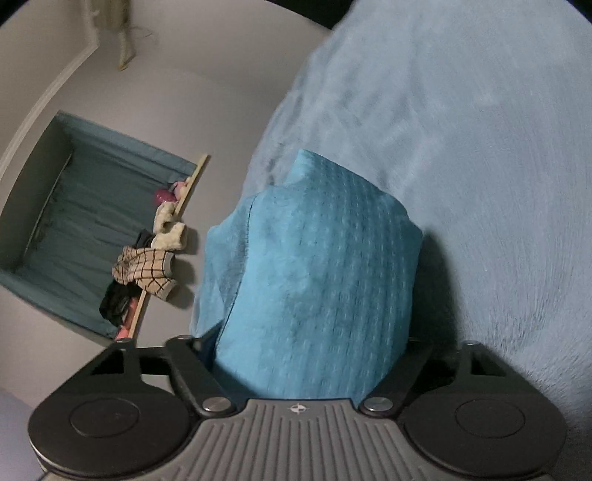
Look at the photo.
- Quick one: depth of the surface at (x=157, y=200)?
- The surface at (x=157, y=200) sits about 205 cm away.
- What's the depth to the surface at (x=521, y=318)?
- Around 8 cm.
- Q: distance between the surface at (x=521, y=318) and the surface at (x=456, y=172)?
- Somewhere around 9 cm.
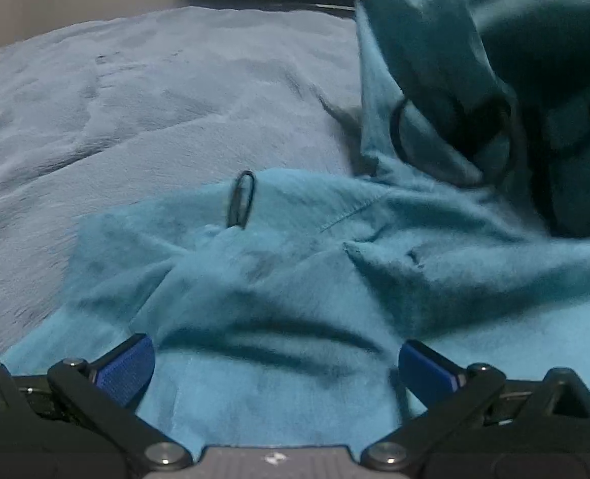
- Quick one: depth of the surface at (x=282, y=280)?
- The surface at (x=282, y=280) sits about 16 cm away.
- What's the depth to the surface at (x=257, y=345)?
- Around 15 cm.
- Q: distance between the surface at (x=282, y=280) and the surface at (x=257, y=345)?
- Somewhere around 3 cm.
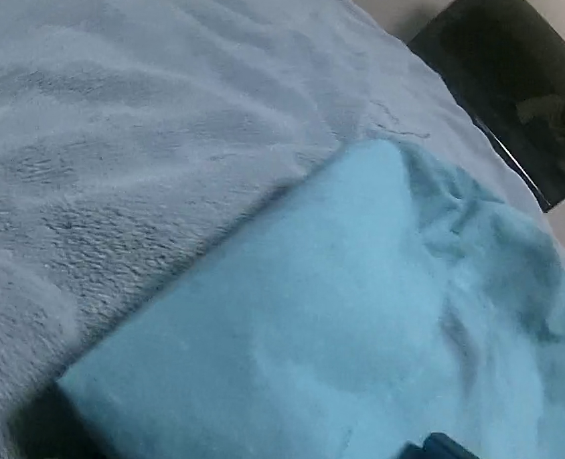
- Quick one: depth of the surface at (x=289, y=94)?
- The surface at (x=289, y=94) sits about 37 cm away.
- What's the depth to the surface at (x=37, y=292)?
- Around 13 cm.
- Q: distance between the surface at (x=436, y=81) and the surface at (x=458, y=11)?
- Somewhere around 93 cm.
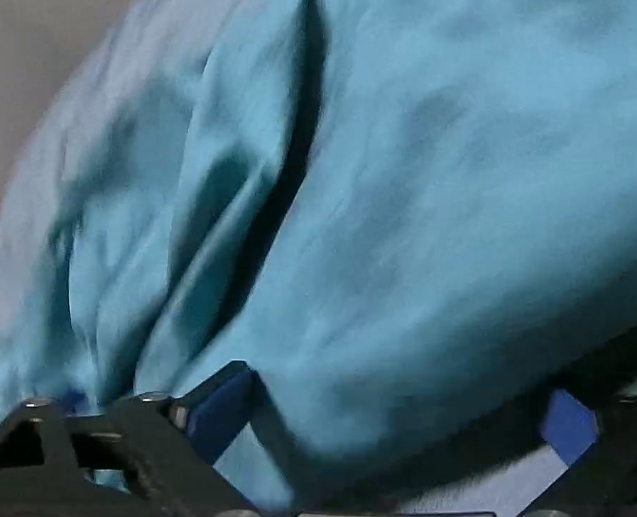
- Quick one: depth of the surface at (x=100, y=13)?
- The surface at (x=100, y=13) sits about 212 cm away.
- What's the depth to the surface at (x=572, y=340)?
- Around 11 cm.
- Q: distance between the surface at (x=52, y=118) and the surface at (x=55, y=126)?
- Somewhere around 10 cm.
